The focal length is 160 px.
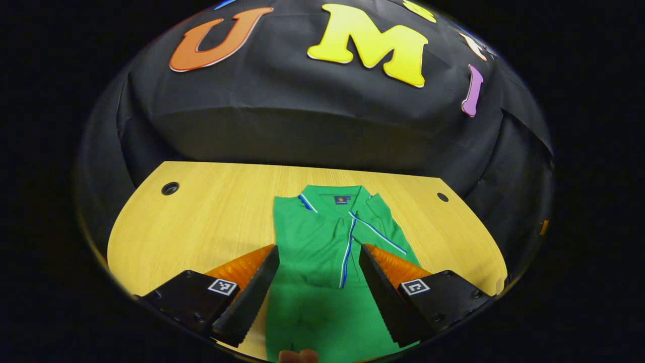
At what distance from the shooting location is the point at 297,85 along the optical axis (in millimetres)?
304

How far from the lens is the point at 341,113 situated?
36.1cm

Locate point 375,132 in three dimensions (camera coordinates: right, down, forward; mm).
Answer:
(149, -163, 407)

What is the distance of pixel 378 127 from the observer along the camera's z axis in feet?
1.304

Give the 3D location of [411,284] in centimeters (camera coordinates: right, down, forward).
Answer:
(5.2, 6.5, 6.6)

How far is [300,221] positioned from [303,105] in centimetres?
29.3

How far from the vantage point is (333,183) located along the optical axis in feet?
1.326

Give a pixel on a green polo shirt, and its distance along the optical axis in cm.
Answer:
(327, 252), 21.4 cm

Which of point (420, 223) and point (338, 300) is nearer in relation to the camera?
point (338, 300)

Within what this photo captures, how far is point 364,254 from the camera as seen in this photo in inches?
5.16

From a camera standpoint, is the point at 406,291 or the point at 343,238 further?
the point at 343,238

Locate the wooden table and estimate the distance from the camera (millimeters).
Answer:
[211, 212], 248 millimeters

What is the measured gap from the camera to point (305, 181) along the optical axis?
394 millimetres

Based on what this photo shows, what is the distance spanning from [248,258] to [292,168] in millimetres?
352

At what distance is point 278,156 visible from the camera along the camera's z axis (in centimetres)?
42.3

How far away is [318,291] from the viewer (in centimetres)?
16.0

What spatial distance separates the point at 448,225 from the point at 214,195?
56.2 centimetres

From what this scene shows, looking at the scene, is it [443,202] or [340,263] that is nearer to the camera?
[340,263]

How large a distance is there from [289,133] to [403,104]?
13.00 inches
